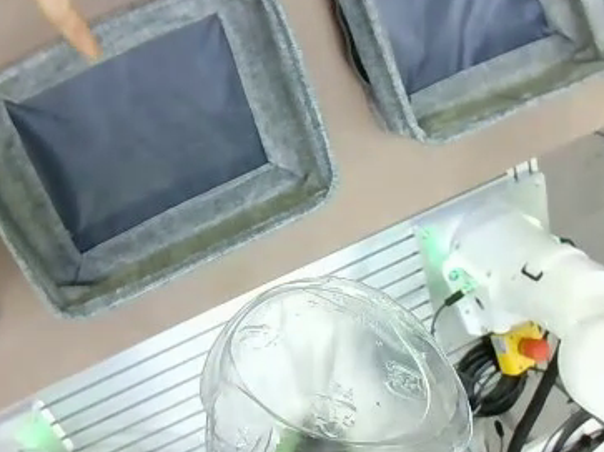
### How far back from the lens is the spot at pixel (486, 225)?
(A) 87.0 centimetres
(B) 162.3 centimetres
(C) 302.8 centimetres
A

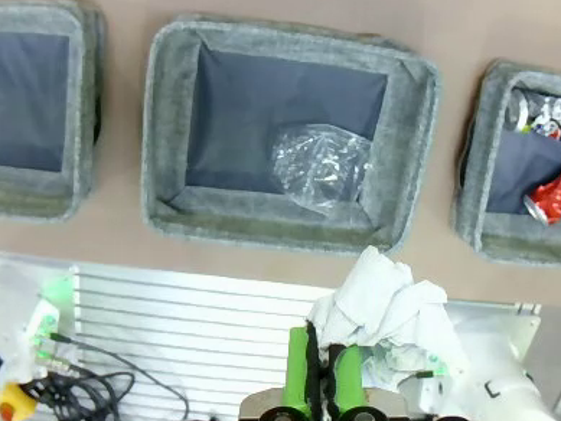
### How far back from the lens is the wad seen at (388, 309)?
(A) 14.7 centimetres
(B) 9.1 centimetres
A

